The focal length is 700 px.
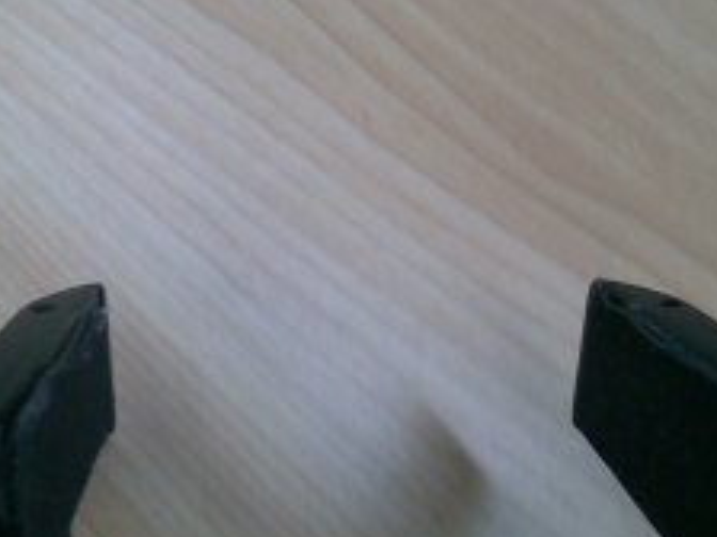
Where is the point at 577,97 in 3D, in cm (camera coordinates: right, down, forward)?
(5.0, -4.0, 16.7)

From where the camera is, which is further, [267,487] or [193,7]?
[193,7]

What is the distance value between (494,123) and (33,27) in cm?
9.8

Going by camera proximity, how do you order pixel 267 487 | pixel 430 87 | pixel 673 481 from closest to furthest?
pixel 673 481
pixel 267 487
pixel 430 87

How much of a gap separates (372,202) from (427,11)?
56 mm

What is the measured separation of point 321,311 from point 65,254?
46mm

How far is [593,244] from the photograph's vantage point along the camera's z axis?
151mm

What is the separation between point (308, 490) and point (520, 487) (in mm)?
38

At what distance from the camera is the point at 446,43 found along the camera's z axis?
0.163 m

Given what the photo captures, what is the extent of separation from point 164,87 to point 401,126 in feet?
0.162

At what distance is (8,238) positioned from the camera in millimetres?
112

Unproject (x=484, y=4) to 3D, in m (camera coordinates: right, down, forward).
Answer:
(0.030, -0.064, 0.172)

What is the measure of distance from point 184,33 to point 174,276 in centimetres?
5.6

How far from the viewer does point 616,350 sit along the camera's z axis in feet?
0.298

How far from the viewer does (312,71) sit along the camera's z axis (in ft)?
0.485

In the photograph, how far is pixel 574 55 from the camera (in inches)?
6.81

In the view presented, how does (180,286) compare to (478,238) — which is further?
(478,238)

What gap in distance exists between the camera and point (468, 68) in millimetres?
161

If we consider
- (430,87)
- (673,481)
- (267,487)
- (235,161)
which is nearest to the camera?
(673,481)

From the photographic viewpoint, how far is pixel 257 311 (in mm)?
121

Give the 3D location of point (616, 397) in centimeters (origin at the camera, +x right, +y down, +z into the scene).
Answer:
(3.2, 1.6, 9.1)

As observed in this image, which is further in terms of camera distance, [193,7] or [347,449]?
[193,7]

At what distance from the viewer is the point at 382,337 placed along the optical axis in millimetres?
127
